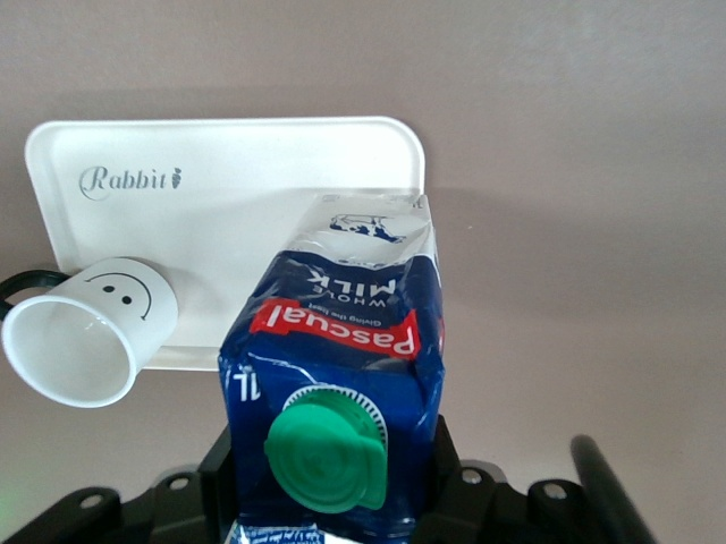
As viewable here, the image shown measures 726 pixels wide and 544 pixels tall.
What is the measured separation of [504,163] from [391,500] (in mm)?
277

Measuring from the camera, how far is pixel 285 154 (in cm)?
33.3

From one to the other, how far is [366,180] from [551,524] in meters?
0.276

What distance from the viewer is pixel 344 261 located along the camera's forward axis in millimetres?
150

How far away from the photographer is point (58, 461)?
0.477 m

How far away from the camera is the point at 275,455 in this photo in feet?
0.353

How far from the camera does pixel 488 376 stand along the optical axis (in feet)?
1.329

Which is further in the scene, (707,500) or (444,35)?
(707,500)

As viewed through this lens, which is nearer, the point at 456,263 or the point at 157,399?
the point at 456,263

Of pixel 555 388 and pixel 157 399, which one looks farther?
pixel 157 399

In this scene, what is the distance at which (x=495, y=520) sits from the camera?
0.335 ft

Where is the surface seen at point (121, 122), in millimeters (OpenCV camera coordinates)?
(-184, -114, 329)

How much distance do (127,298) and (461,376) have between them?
0.289 metres

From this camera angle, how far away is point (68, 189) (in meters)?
0.352

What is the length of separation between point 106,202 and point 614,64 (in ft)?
1.300

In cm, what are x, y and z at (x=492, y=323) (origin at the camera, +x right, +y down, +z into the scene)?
(11.1, 4.3, 38.3)

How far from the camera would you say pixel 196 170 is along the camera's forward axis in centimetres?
34.2

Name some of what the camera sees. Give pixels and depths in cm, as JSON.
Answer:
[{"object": "milk", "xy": [338, 374], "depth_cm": 10.1}]
